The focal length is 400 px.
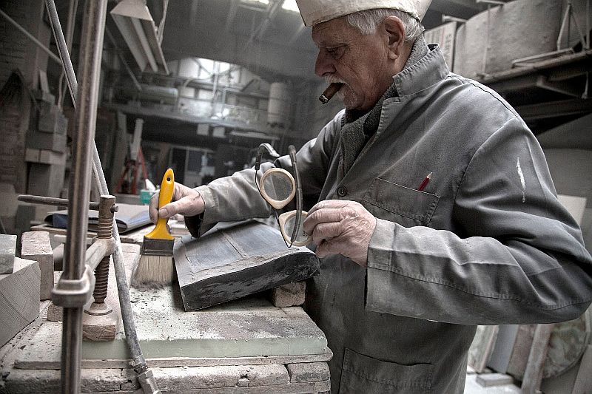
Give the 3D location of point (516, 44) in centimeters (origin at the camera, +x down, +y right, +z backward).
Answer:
(-125, 182, -325)

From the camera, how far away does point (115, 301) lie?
37.4 inches

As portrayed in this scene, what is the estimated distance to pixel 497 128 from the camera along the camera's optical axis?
1041 millimetres

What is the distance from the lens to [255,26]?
283 cm

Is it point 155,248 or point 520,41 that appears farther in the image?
point 520,41

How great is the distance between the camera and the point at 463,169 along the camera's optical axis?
3.44 feet

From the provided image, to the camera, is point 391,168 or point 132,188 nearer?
point 391,168

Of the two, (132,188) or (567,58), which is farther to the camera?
(132,188)

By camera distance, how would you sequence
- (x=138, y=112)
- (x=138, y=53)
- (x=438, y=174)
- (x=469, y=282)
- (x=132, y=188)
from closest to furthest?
(x=469, y=282) → (x=438, y=174) → (x=138, y=53) → (x=132, y=188) → (x=138, y=112)

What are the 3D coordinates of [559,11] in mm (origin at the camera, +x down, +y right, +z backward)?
(-1388, 1966, -2959)

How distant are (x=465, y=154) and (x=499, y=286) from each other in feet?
1.19

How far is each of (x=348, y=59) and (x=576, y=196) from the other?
3141 millimetres

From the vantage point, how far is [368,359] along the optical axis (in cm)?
115

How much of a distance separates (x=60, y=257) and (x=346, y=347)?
3.11 feet

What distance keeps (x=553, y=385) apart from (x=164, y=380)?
3550mm

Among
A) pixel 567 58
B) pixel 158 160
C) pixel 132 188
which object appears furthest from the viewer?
pixel 158 160

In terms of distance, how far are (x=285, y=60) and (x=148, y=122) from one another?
7446 mm

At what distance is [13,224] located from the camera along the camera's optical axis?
4930mm

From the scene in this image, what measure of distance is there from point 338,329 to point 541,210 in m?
0.65

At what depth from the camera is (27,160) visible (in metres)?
5.35

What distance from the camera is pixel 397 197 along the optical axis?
1.13 meters

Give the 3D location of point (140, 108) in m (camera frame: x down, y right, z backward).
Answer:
(-1.97, -3.46, -8.80)

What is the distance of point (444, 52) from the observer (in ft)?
12.6
